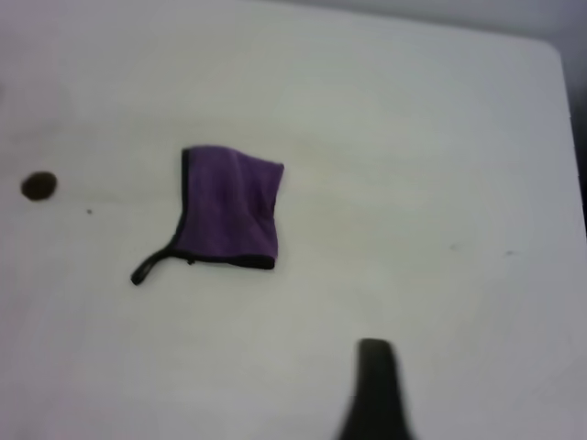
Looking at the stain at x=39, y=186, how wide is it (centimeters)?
3.5 cm

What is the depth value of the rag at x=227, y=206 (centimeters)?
57.3 cm

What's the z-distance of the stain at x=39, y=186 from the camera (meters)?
0.578 m

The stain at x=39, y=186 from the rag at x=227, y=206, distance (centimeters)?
19.4 cm

